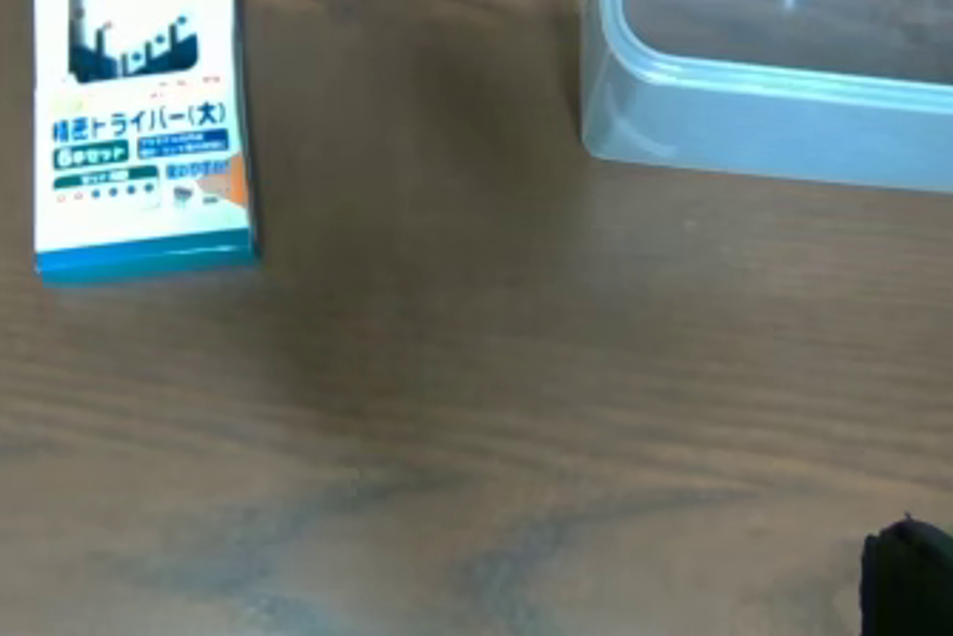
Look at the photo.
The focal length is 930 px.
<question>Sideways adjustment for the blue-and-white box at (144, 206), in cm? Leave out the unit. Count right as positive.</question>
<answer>-9.6</answer>
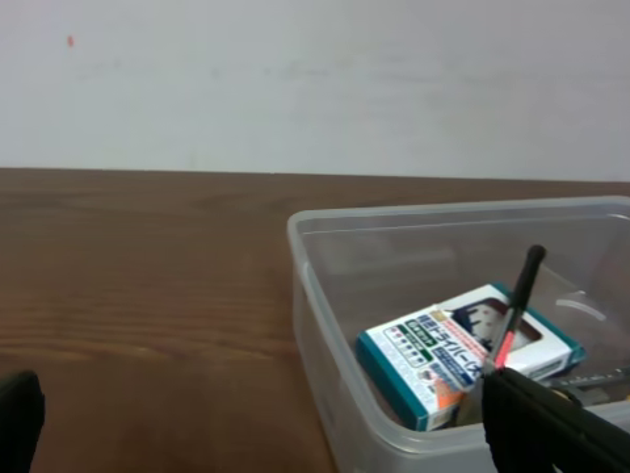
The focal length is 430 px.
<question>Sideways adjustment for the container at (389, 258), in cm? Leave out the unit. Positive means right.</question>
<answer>+9.1</answer>
